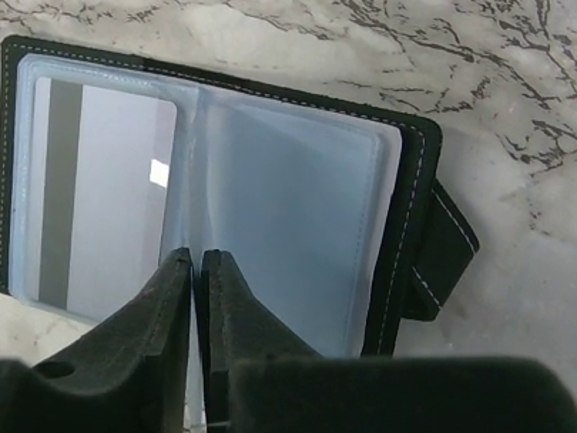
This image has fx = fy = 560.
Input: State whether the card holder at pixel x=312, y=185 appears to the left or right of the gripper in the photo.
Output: right
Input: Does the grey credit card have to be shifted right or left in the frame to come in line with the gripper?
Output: right
